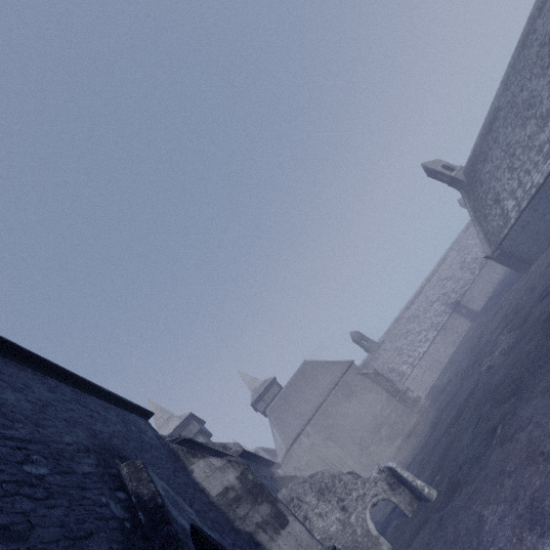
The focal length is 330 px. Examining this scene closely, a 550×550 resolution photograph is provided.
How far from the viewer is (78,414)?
17.1 ft

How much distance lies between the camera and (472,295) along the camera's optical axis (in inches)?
1787

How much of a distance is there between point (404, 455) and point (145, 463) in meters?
25.2

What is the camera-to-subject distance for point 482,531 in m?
7.02

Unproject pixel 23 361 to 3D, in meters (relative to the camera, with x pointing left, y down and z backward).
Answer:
(3.82, 1.32, -5.10)

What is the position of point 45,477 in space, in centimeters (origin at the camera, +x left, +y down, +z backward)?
(224, 200, -325)

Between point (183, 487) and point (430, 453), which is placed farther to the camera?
point (430, 453)

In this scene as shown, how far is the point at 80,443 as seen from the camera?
4.43 meters

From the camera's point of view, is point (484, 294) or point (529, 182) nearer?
point (529, 182)

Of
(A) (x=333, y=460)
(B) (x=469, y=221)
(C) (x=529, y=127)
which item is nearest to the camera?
(C) (x=529, y=127)

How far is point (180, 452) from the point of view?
7637 millimetres

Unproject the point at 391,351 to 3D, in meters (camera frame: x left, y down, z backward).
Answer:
(-16.84, 11.07, -46.07)

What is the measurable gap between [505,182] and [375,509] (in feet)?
85.0

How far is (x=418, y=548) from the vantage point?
9.91 metres

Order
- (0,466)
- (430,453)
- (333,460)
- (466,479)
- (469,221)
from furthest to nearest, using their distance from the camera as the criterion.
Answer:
(469,221), (333,460), (430,453), (466,479), (0,466)

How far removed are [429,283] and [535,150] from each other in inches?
1356

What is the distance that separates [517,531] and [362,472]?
23.6 meters

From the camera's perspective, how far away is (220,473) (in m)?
7.56

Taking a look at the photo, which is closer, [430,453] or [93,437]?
[93,437]

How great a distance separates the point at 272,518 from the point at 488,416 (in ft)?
30.4

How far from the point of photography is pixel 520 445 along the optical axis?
26.1ft

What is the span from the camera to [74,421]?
4875 millimetres

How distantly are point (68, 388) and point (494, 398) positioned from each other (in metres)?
14.2
